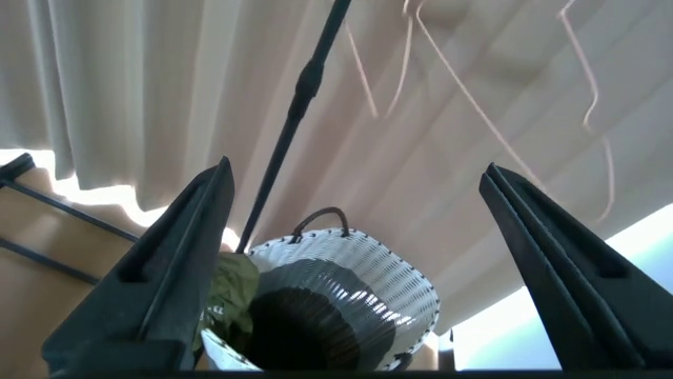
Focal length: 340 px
Operator: What's the distance from my viewpoint to pixel column 97, row 52? In mm, please. Digits only.
Robot: 774
Operator: Find the distance between pixel column 302, row 257 and the camera. In mm, please. Digits only.
Robot: 847
Operator: Compute the norm of the vector from pixel column 76, row 263 to pixel column 457, row 116. In mm, please. Digits only.
Robot: 1077
